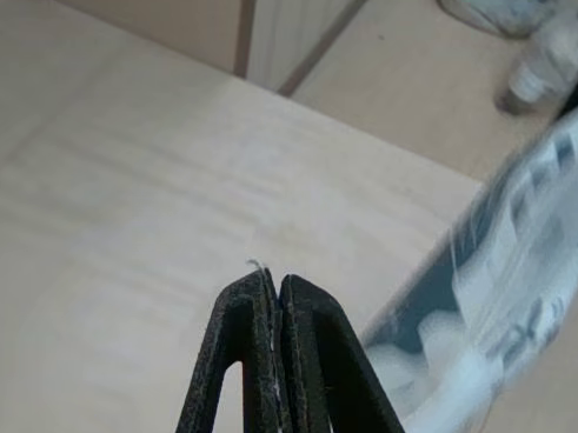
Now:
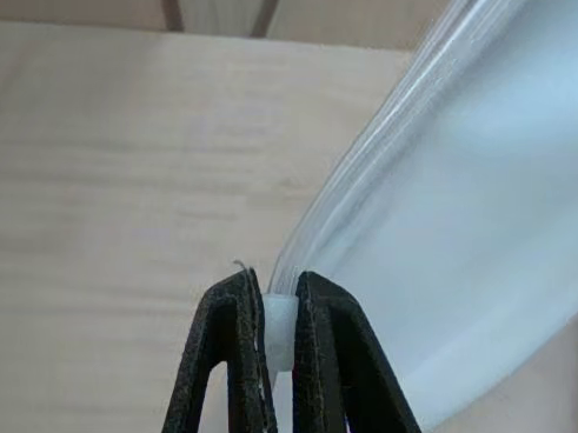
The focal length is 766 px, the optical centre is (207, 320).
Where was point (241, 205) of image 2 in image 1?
[252, 233]
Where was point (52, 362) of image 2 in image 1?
[74, 309]
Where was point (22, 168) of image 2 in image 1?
[89, 149]
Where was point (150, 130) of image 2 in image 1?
[198, 151]
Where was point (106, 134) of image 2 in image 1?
[163, 143]
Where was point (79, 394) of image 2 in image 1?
[88, 339]
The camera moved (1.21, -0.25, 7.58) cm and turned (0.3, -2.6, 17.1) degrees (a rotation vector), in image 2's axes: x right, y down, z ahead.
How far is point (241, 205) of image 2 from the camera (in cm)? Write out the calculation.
Match in image 1: (252, 233)
Lens distortion: small
With the camera's turn undone = (252, 233) rotated by (-0.3, 2.6, -17.1) degrees = (259, 222)
Shift in x = 259 - 241 = 18 px
Pixels from centre = 259 - 207 = 52 px
Depth = (focal length · move right - pixels from centre · move ahead) / shift = (766 · 1.21 - 52 · 7.58) / 18 = (926.86 - 394.16) / 18 = 532.7 / 18 = 29.6 cm
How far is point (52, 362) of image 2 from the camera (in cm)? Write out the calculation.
Match in image 1: (74, 309)
Lens distortion: small
With the camera's turn undone = (74, 309) rotated by (-0.3, 2.6, -17.1) degrees = (112, 347)
Shift in x = 112 - 52 = 60 px
Pixels from centre = 112 - 207 = -95 px
Depth = (focal length · move right - pixels from centre · move ahead) / shift = (766 · 1.21 - (-95) · 7.58) / 60 = (926.86 - (-720.1)) / 60 = 1646.96 / 60 = 27.4 cm
